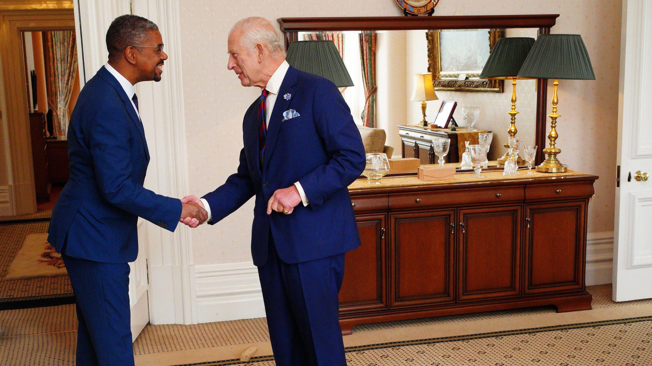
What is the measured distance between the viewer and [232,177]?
265 cm

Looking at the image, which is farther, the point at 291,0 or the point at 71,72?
the point at 71,72

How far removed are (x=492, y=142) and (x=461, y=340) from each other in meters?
1.43

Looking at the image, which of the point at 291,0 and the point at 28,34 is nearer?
the point at 291,0

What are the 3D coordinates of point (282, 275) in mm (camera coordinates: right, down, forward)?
(-166, 357, 2279)

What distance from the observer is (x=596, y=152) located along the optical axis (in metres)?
4.37

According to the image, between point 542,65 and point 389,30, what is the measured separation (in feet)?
3.30

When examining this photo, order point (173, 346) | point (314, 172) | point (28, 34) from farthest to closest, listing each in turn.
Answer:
1. point (28, 34)
2. point (173, 346)
3. point (314, 172)

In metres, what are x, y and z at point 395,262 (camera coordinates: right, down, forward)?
(0.43, 0.49, 3.69)

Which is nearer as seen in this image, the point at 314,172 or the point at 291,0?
the point at 314,172

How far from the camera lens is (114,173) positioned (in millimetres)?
2135

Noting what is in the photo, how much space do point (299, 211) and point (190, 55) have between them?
6.54 feet

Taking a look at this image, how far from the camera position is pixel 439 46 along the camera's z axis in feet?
13.0

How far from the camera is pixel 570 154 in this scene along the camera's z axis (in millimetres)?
4340

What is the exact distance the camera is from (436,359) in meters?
3.26

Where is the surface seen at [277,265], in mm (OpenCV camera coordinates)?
(-186, 321, 2287)

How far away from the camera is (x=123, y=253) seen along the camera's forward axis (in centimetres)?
229

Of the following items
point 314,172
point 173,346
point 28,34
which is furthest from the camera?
point 28,34

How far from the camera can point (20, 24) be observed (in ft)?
24.0

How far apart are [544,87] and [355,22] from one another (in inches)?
55.7

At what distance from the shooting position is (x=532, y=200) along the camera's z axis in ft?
12.4

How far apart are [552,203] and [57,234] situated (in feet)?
9.64

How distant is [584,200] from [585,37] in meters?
1.22
